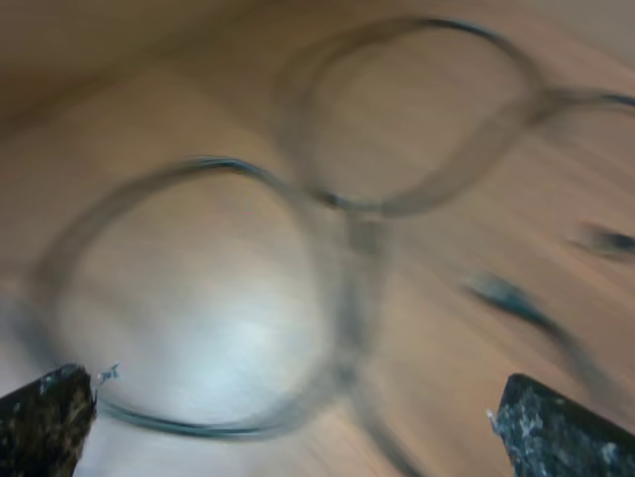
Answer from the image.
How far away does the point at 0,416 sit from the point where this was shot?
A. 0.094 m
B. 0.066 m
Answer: B
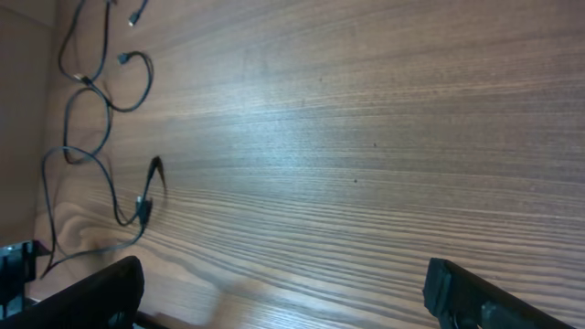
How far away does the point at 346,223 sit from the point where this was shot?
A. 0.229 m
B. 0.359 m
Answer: B
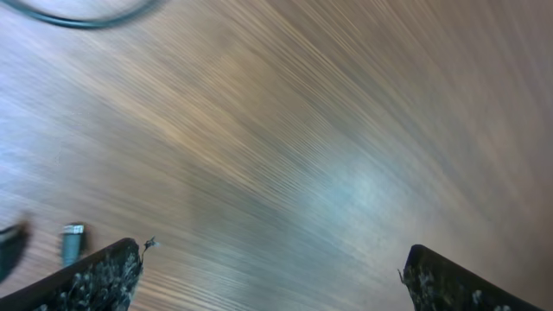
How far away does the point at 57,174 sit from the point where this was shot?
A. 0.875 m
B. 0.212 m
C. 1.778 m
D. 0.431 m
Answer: B
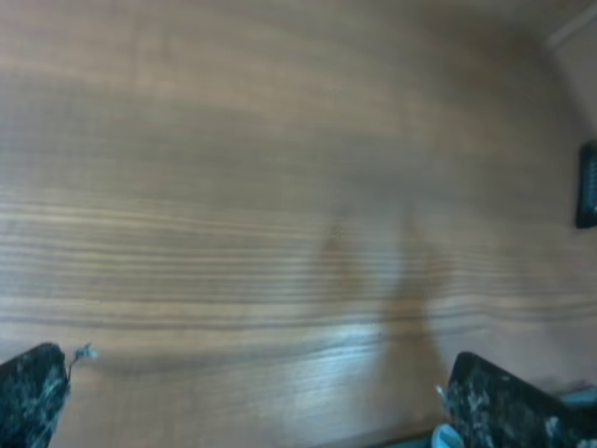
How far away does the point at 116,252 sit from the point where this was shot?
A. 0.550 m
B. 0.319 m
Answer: B
